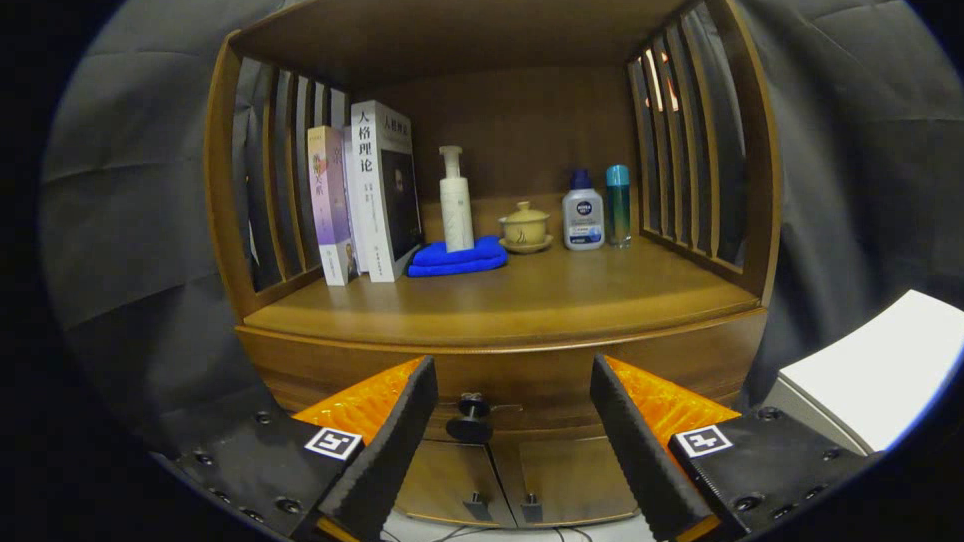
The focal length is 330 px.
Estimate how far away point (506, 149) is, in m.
0.579
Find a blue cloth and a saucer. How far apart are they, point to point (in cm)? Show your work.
Blue cloth: pixel (433, 255), depth ≈ 44.0 cm
Saucer: pixel (517, 247), depth ≈ 50.7 cm
Offset across the image ≈ 11.6 cm
Depth offset = 50.7 - 44.0 = 6.7 cm
Distance = √(offset across the image² + depth offset²) = √(11.6² + 6.7²) = 13.4 cm
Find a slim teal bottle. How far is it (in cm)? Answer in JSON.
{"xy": [615, 177], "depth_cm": 49.1}
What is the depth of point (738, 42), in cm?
21.2
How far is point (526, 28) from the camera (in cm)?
38.1
